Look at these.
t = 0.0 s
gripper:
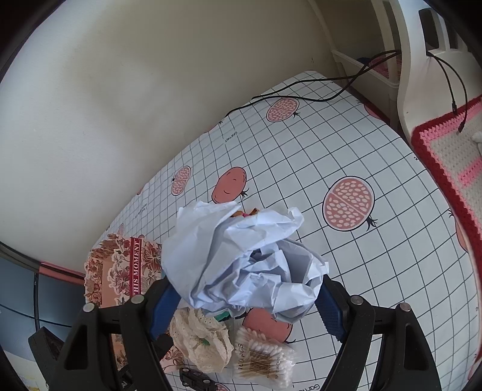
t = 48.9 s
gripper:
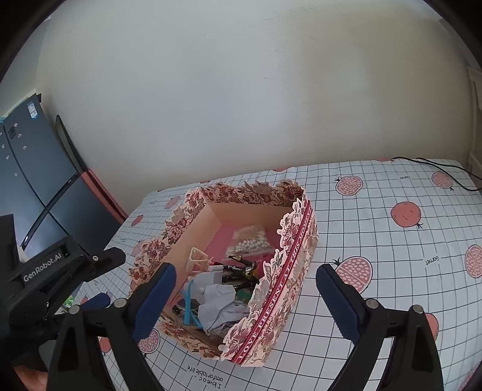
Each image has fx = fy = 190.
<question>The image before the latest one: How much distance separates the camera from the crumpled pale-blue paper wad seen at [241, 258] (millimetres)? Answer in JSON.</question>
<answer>{"result_mm": 78}</answer>
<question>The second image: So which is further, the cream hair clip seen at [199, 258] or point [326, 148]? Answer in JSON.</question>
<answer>{"result": "point [326, 148]"}</answer>
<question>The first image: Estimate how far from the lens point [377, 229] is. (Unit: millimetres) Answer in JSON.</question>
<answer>{"result_mm": 159}</answer>
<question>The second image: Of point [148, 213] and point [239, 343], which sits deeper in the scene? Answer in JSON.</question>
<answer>{"result": "point [148, 213]"}</answer>
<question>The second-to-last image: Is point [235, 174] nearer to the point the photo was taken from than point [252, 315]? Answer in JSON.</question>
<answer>{"result": false}</answer>
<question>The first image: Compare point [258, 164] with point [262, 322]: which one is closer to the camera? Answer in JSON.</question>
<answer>{"result": "point [262, 322]"}</answer>
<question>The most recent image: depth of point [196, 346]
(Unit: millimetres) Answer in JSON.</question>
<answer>{"result_mm": 142}</answer>
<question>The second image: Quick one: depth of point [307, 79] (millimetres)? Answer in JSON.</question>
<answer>{"result_mm": 339}</answer>
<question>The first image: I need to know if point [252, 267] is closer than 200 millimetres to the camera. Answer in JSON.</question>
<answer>{"result": true}</answer>
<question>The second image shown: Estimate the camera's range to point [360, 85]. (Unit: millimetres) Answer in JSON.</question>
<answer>{"result_mm": 301}</answer>
